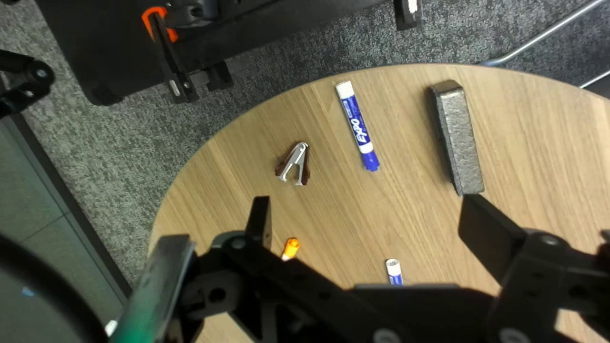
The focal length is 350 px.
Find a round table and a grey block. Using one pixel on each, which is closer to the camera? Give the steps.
Round table: at (414, 224), depth ≈ 48.5 cm
Grey block: at (462, 138), depth ≈ 37.8 cm
Depths: 37.8 < 48.5
Answer: grey block
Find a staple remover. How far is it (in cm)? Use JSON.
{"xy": [294, 160], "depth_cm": 47.5}
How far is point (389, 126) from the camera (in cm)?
44.3
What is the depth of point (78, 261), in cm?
178.4
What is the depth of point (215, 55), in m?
0.43
